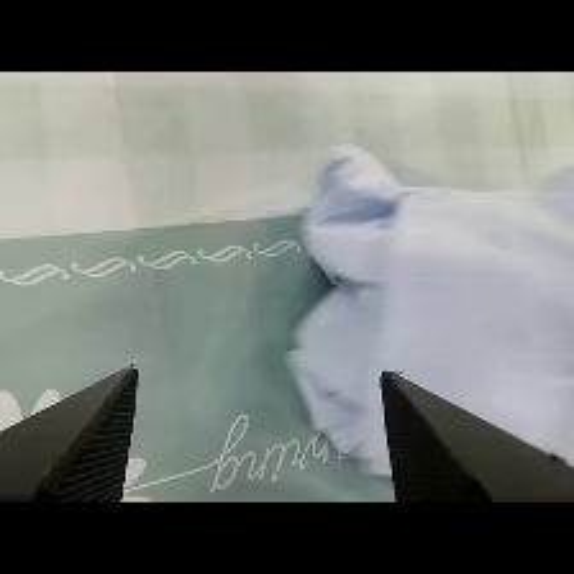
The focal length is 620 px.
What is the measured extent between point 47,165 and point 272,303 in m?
0.14

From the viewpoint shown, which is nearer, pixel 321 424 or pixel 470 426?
pixel 470 426

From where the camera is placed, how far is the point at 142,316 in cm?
32.0

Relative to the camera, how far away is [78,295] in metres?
0.31

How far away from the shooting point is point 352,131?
1.297ft

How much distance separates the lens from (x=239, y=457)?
1.111 feet

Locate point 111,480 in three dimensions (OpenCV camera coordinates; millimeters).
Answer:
(-27, 32, 108)

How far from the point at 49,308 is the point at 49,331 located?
11mm

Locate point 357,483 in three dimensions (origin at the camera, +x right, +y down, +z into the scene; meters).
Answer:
(0.055, 0.113, 0.374)

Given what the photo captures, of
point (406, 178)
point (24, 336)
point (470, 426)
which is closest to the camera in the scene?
point (470, 426)

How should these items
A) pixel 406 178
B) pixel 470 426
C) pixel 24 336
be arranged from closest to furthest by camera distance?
1. pixel 470 426
2. pixel 24 336
3. pixel 406 178

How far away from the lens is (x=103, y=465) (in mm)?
103

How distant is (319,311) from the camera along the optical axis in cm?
37.2

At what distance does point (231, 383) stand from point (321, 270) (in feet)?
0.29

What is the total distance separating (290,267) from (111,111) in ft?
0.43

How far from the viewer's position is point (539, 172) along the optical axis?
477mm

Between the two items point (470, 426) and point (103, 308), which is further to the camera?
point (103, 308)

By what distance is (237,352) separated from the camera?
34.4 cm

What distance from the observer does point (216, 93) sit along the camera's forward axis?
35.2 centimetres

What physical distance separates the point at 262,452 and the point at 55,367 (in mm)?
123

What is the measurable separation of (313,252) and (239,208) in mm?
54

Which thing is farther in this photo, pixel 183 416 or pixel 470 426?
pixel 183 416

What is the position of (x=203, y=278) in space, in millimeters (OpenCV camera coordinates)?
(-35, -10, 338)
